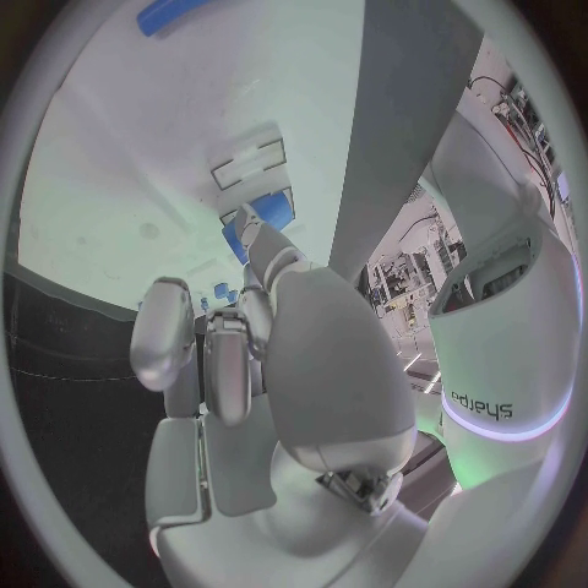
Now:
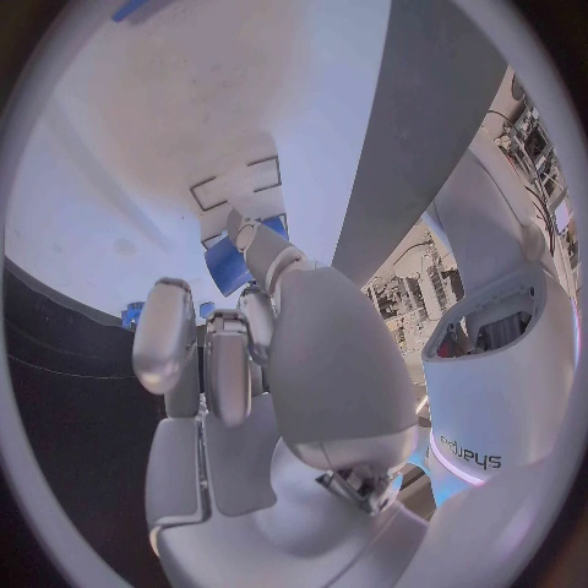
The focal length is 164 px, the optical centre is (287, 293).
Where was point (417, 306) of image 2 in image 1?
[425, 282]
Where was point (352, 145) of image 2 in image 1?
[343, 123]
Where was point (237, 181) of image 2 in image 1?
[249, 162]
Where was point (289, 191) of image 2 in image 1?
[293, 168]
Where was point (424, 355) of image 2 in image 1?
[430, 314]
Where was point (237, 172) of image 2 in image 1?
[249, 154]
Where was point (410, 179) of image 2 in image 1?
[401, 148]
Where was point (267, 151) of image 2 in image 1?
[273, 135]
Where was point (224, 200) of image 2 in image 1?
[239, 179]
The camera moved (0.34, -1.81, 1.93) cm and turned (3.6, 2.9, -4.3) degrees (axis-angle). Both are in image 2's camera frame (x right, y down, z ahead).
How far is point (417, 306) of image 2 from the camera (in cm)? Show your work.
Same point in image 1: (425, 282)
Lens distortion: too large to triangulate
Depth by eye ≈ 226.9 cm
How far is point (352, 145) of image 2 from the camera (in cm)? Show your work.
Same point in image 1: (343, 123)
Lens distortion: too large to triangulate
Depth by eye ≈ 9.4 cm
